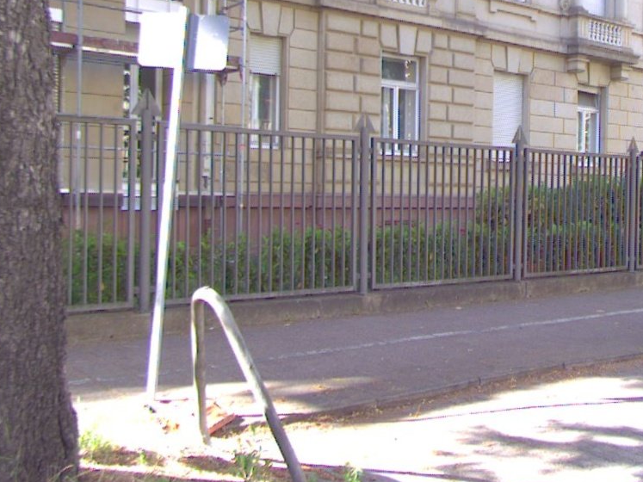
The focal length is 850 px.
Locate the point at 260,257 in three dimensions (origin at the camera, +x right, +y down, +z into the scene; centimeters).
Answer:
(-66, 18, 995)

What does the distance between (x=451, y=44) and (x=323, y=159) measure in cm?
398

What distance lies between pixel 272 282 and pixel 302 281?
0.90 meters

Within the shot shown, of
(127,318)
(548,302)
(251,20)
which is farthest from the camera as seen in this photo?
(251,20)

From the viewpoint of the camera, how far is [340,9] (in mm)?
16315

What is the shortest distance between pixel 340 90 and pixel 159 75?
3274mm

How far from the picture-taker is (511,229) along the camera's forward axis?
12118 mm

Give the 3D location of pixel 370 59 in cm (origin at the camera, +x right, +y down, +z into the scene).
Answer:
(98, -341, 1666)

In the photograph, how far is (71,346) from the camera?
7.71m

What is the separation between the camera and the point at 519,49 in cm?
1913

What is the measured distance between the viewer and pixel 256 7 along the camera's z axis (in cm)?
1552

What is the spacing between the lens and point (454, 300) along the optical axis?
1045 centimetres

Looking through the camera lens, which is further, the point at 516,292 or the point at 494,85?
the point at 494,85

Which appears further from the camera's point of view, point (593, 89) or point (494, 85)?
point (593, 89)

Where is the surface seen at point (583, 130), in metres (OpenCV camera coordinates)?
(6.63, -2.69, 20.90)

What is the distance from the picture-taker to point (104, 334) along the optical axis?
321 inches

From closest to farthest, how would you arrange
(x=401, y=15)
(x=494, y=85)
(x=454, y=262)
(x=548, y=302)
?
(x=548, y=302) < (x=454, y=262) < (x=401, y=15) < (x=494, y=85)

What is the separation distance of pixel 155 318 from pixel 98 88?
21.7ft

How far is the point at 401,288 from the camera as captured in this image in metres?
10.1

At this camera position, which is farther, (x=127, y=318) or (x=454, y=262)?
(x=454, y=262)

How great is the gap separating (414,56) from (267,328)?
413 inches

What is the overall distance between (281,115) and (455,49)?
433cm

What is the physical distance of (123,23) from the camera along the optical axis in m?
14.3
